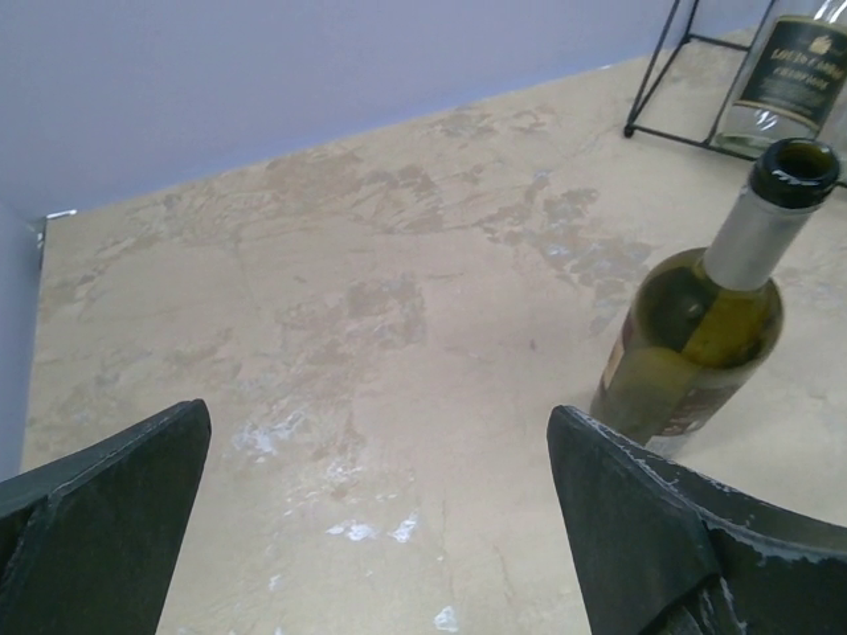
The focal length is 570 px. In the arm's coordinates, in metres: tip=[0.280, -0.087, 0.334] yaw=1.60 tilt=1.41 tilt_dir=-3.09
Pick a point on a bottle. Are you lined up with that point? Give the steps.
Bottle: at (700, 331)
Going straight down, the gripper lands at: (453, 590)
Offset right in the image ≈ 0.142 m
Offset up in the image ≈ 0.092 m
Image right, in the arm's axes = (cos(yaw), sin(yaw)) = (cos(1.60), sin(1.60)) = (-0.029, 1.000)
Image up, in the arm's axes = (-sin(yaw), cos(yaw)) = (-1.000, -0.029)
Move = offset right · image right + offset up · image up = 0.142 · (-0.029, 1.000) + 0.092 · (-1.000, -0.029) = (-0.096, 0.139) m
Goal = tip + move = (0.280, -0.087) + (-0.096, 0.139) = (0.184, 0.052) m
Length of the move = √((-0.096)² + 0.139²) = 0.169 m
Lined up (within 0.02 m)? 0.169 ≥ 0.02, so no
